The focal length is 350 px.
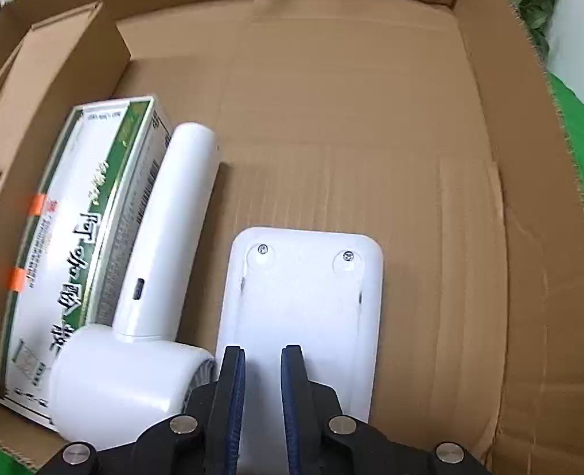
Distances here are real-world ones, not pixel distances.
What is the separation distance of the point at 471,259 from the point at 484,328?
34 millimetres

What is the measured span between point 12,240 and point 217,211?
4.37 inches

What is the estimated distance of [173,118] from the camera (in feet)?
0.668

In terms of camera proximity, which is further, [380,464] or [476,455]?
[476,455]

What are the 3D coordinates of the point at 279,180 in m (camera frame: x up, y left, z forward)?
(0.029, 0.006, 0.181)

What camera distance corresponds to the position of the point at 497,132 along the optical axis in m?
0.173

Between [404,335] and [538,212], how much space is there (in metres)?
0.084

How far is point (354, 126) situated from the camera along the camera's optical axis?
18.9 centimetres

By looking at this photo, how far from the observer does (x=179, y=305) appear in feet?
0.451

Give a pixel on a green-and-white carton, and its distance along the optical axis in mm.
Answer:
(79, 233), 141 mm

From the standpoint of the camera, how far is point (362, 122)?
0.623ft

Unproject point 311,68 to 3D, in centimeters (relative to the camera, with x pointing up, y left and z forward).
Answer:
(10.9, -1.4, 20.9)

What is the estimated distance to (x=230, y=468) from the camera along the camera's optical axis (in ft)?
0.212

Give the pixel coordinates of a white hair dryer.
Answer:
(159,267)

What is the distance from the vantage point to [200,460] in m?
0.066

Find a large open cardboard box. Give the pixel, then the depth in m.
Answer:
(544, 210), 0.126 m

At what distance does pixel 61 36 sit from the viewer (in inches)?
6.88

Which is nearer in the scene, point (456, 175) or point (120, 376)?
point (120, 376)

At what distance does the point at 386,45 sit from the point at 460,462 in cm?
23.7

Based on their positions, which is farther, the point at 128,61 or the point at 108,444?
the point at 128,61
